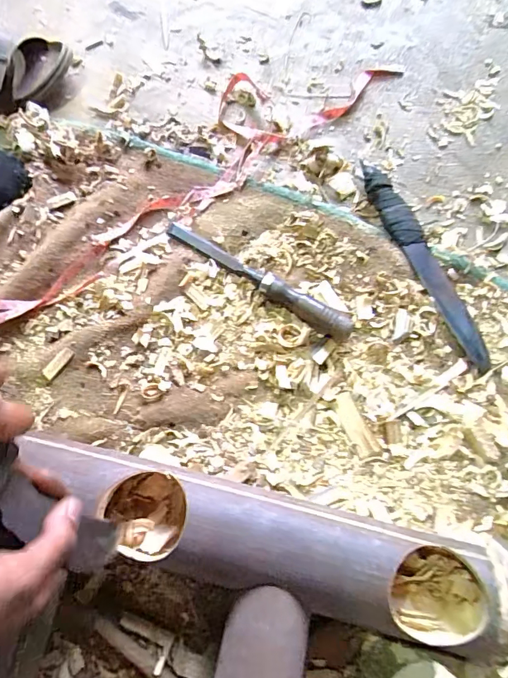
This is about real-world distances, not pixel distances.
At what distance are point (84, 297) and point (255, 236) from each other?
0.207 m

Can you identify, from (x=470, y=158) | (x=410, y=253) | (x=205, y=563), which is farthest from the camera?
(x=470, y=158)

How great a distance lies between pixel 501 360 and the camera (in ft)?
1.501

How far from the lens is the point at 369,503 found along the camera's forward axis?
42.3 centimetres

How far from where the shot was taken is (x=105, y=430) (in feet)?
1.480

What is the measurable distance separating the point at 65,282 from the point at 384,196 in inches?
14.69

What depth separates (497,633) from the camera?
320 millimetres

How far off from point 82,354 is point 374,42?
1.799ft

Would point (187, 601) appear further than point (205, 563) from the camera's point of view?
Yes

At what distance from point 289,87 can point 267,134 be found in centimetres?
8.0

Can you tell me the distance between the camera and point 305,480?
0.433 m

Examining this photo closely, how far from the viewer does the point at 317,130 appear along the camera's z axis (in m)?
0.545

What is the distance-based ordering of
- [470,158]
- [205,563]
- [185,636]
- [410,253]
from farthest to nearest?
[470,158] → [410,253] → [185,636] → [205,563]

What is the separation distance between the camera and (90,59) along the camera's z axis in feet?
1.922

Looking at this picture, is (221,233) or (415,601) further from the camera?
(221,233)

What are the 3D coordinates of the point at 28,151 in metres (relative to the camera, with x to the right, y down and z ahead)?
(-0.276, -0.231, 0.534)

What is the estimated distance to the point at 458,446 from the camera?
429 millimetres

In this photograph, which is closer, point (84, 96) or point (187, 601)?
point (187, 601)

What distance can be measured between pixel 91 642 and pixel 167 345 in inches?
11.16

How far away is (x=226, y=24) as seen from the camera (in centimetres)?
59.7

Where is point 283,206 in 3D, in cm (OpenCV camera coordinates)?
(3.5, -15.5, 51.0)

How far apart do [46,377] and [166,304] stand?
0.492ft

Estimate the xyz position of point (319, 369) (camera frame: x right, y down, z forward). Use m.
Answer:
(0.069, 0.032, 0.459)
